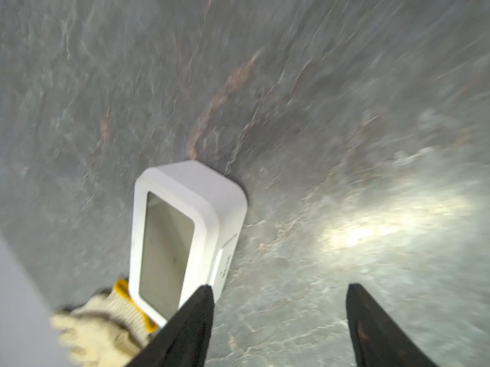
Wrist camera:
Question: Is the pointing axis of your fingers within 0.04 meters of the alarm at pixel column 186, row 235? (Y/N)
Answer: N.

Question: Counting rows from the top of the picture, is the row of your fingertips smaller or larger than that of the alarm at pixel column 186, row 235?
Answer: The row number is larger for the fingertips.

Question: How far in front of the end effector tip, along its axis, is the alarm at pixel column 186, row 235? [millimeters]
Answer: Close to 52 millimeters.

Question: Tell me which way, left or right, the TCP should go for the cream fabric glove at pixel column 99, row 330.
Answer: Left.

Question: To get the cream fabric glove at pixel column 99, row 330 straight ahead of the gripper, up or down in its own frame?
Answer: It's down.

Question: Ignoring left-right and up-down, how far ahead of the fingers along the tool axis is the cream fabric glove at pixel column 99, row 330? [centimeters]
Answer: 11.7 centimeters forward.

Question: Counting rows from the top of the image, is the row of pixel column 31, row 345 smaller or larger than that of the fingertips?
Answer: The row number is larger for pixel column 31, row 345.

